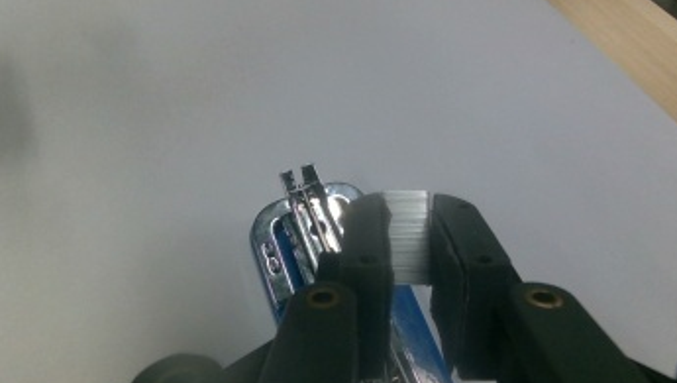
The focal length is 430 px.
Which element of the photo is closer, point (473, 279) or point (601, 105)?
point (473, 279)

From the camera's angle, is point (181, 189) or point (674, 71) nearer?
point (181, 189)

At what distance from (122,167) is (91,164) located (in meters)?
0.018

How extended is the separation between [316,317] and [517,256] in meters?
0.153

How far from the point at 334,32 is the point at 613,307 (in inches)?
8.86

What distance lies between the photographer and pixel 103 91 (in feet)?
0.878

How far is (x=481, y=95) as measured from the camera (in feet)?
0.808

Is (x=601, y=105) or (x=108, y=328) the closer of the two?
(x=108, y=328)

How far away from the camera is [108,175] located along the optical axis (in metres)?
0.232

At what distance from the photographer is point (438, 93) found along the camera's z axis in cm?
24.9

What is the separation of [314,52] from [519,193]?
153mm

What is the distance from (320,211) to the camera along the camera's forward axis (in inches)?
6.74

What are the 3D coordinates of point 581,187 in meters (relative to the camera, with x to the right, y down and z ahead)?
(0.124, -0.002, 0.208)

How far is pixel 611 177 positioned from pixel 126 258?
0.242m

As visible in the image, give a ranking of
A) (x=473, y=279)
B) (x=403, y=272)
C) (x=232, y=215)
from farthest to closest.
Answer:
(x=232, y=215)
(x=403, y=272)
(x=473, y=279)

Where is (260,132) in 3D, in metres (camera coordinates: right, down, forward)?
(-0.043, -0.033, 0.242)

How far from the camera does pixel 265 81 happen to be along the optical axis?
26.3cm

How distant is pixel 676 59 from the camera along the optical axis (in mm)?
282

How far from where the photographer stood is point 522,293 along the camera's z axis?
67mm

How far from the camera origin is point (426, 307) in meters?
0.182

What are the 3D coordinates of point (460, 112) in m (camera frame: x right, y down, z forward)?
(0.070, -0.045, 0.240)

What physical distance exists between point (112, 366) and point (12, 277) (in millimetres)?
70

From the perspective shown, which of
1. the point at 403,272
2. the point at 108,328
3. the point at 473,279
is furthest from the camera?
the point at 108,328
